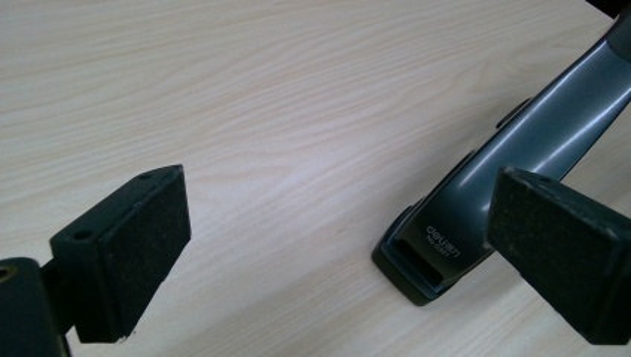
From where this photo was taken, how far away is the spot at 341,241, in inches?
8.4 in
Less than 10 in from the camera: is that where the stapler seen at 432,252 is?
yes
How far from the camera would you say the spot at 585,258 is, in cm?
6.6 cm
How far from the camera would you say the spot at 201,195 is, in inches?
8.5 in
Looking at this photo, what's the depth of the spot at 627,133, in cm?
31.1 cm
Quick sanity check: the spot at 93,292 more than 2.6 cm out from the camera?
yes
